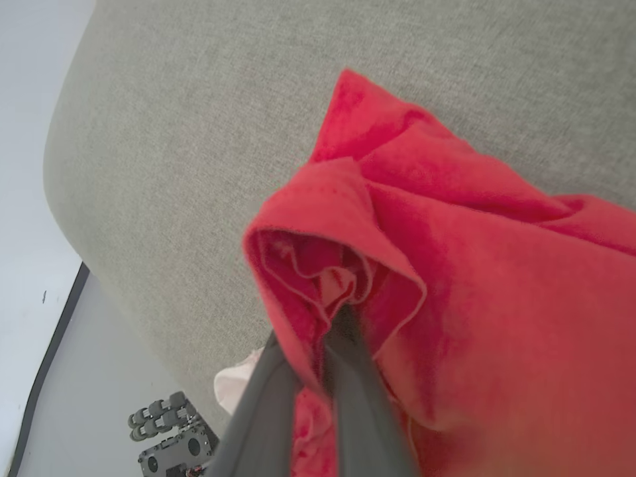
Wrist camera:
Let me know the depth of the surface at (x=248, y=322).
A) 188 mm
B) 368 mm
A)
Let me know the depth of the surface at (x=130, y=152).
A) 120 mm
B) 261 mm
B)
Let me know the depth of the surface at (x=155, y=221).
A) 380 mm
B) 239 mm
B)
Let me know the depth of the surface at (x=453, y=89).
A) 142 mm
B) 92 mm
A)
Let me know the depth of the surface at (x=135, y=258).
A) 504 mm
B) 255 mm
B)
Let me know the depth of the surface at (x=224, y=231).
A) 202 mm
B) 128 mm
A)
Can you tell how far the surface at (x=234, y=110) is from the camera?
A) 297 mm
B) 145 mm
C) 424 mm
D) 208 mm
D)
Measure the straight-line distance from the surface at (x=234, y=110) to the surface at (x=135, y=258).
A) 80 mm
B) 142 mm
B)
